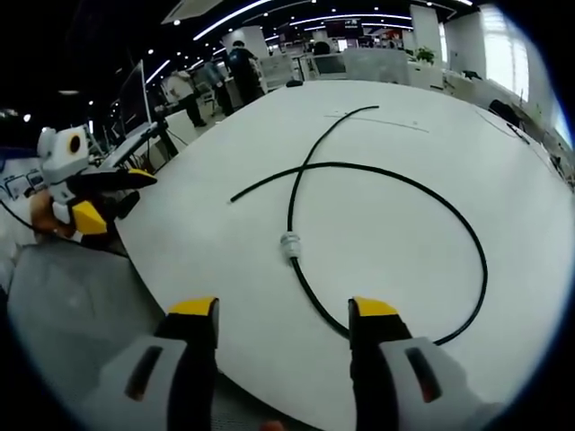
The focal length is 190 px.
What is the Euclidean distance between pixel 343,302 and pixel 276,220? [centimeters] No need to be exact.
14
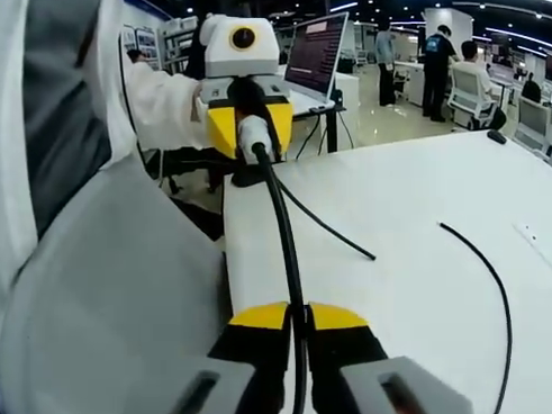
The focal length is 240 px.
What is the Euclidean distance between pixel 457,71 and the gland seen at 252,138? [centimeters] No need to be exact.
300
